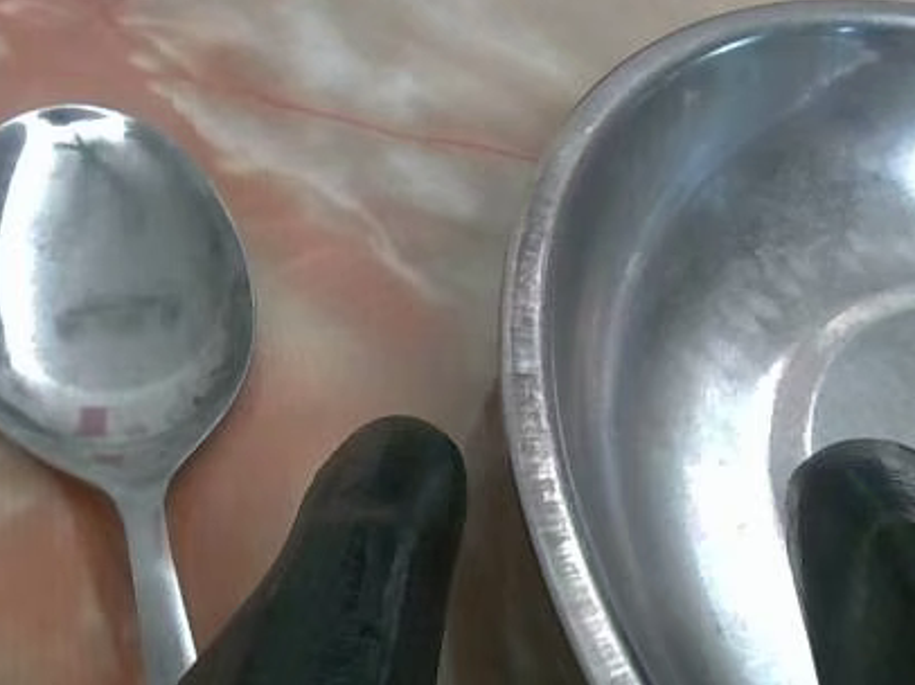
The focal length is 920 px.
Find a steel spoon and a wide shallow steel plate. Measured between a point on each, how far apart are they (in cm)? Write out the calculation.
Steel spoon: at (95, 334), depth ~ 11.4 cm
Wide shallow steel plate: at (895, 408), depth ~ 15.5 cm
Gap across the image ~ 11.5 cm
Depth gap = 15.5 - 11.4 = 4.1 cm
Total distance = sqrt(gap across the image**2 + depth gap**2) = sqrt(11.5**2 + 4.1**2) = 12.2 cm
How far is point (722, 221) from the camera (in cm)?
15.5
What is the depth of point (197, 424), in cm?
11.7
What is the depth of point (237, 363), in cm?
12.3
